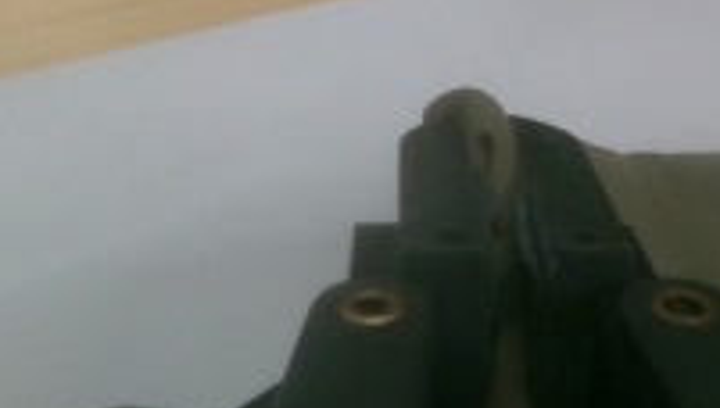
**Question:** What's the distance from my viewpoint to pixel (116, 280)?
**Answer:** 0.227 m.

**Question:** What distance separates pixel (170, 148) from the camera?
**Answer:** 0.263 m.

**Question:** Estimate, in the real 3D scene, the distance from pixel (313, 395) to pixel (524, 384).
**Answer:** 0.033 m.

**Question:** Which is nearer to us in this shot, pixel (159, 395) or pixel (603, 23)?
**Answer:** Pixel (159, 395).

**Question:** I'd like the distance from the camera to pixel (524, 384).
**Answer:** 0.087 m.

